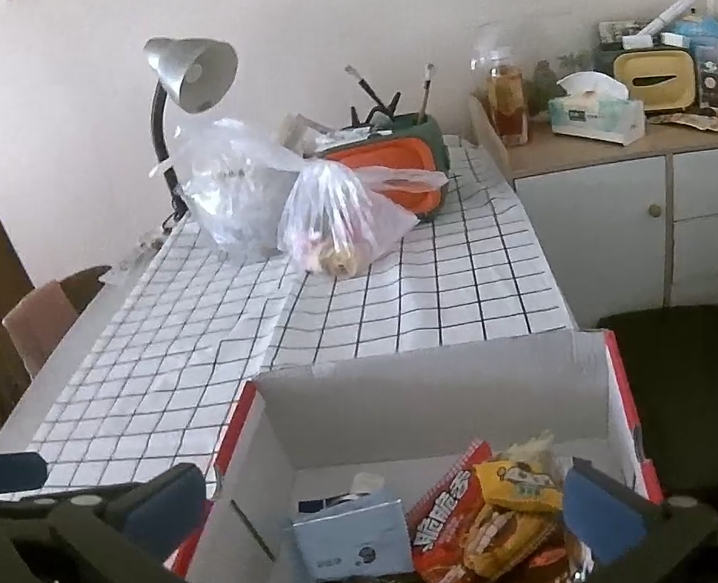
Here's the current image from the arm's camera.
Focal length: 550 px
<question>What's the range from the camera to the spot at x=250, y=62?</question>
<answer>1095 mm</answer>
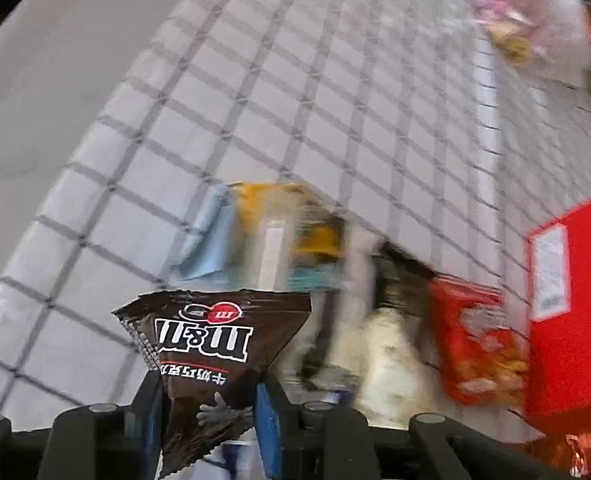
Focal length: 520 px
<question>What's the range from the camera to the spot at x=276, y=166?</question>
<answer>340 mm</answer>
